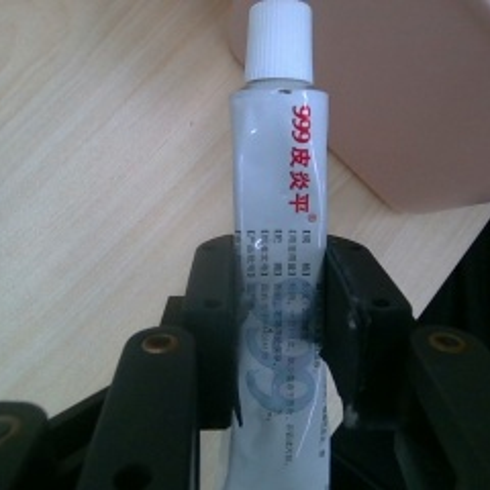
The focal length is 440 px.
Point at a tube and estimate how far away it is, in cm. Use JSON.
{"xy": [280, 276], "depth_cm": 9.7}
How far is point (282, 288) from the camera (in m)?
0.097
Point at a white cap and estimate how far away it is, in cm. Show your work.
Position in the image: (278, 39)
Edges: (246, 41), (311, 41)
Apparent size = 311 - 246 = 65 px
Real size ≈ 1.4 cm
Distance = focal length × real size / apparent size = 440 × 1.4 / 65 = 9.5 cm
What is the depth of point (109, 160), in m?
0.214
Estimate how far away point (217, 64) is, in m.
0.229
